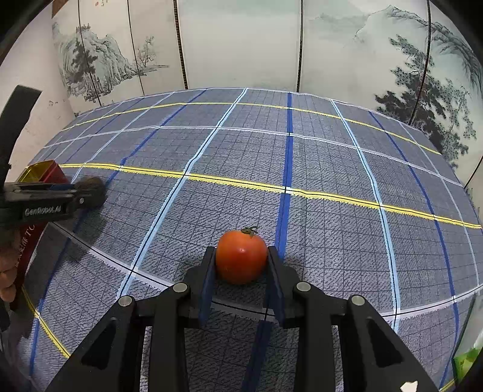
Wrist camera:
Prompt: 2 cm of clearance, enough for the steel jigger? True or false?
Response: I can't tell, because I don't see any steel jigger.

Prompt: 2 cm wide hole, the small red-orange tomato pass or not
True or false?
Response: False.

